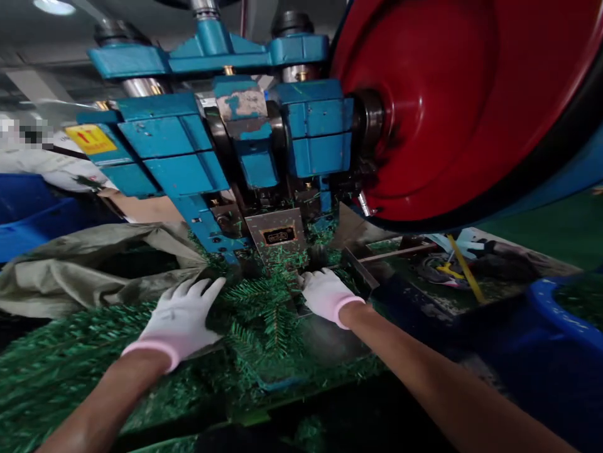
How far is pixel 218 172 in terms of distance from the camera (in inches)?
7.10

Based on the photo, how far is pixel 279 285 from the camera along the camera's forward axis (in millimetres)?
376

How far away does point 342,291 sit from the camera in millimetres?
376

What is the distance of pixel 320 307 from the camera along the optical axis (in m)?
0.354

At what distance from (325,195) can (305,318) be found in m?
0.344

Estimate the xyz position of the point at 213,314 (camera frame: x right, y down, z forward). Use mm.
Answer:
(-159, 210, 347)

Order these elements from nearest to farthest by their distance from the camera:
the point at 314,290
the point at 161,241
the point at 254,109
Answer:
the point at 254,109 < the point at 314,290 < the point at 161,241

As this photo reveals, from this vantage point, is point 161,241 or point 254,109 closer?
point 254,109

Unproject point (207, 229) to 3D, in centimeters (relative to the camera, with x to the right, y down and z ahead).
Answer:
(-13.6, 0.7, 27.7)

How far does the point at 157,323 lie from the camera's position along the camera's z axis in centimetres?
28.0

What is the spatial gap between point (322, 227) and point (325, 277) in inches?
6.84

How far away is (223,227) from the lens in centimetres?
28.5

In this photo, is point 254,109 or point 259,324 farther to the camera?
point 259,324

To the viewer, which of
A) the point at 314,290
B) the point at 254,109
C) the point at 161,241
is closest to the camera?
the point at 254,109

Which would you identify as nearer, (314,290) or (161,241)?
(314,290)

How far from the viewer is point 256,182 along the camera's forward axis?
8.66 inches

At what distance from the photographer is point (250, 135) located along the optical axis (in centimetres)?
16.9

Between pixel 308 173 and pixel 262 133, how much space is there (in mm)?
63

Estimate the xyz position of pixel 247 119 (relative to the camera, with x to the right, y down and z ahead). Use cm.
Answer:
(-4.5, -11.7, 16.1)

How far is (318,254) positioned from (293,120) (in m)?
0.389

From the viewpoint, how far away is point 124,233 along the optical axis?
0.738m

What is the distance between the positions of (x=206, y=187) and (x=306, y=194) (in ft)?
0.470

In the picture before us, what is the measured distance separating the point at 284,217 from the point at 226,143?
0.121m
